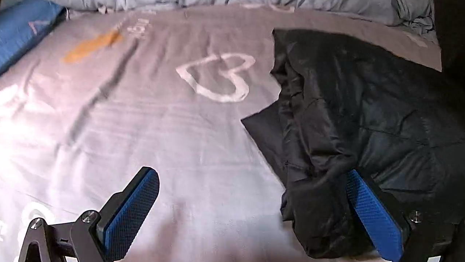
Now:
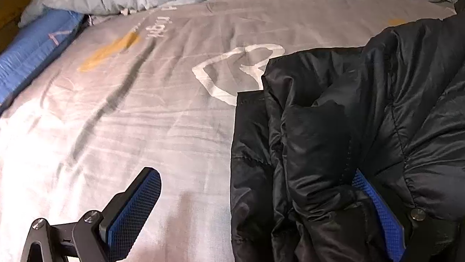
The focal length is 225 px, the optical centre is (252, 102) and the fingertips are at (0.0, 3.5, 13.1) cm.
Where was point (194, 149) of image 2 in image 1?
[188, 132]
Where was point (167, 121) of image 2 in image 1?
[160, 110]
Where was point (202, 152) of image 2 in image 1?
[195, 135]
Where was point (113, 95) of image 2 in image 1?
[105, 85]
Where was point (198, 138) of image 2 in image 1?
[190, 124]
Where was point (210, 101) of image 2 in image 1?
[196, 96]
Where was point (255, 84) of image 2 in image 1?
[232, 87]
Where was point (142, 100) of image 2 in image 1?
[133, 92]
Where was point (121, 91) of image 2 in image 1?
[112, 82]
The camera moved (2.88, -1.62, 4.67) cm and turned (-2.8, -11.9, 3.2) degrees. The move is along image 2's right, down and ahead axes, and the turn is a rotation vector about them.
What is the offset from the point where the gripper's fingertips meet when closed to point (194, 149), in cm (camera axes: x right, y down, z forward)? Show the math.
In image 1: (188, 132)
Lens distortion: small
Without the rotation = (188, 132) rotated by (2.8, 11.9, -3.2) degrees = (238, 122)
Parallax in x = 238 - 194 = 44 px
Pixels from centre = 238 - 252 = -14 px
Depth = (focal length * move right - pixels from centre * move ahead) / parallax = (225 * 2.88 - (-14) * 4.67) / 44 = (648 - (-65.38)) / 44 = 713.38 / 44 = 16.2 cm
Right of the camera ≈ -4.3 cm
Down from the camera ≈ 3.5 cm
Offset = (right, down, depth) - fingertips = (-4.3, 3.5, 16.2) - (0.0, 3.5, 13.1) = (-4.3, 0.0, 3.1) cm
Between the fingers? no
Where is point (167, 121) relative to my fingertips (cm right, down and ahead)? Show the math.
In image 1: (160, 110)
Lens distortion: small
Without the rotation = (160, 110) rotated by (2.8, 11.9, -3.2) degrees = (211, 102)
Parallax in x = 211 - 167 = 44 px
Pixels from centre = 211 - 252 = -41 px
Depth = (focal length * move right - pixels from centre * move ahead) / parallax = (225 * 2.88 - (-41) * 4.67) / 44 = (648 - (-191.47)) / 44 = 839.47 / 44 = 19.1 cm
Right of the camera ≈ -7.6 cm
Down from the camera ≈ 1.7 cm
Offset = (right, down, depth) - fingertips = (-7.6, 1.7, 19.1) - (0.0, 3.5, 13.1) = (-7.6, -1.8, 6.0) cm
Between the fingers? no
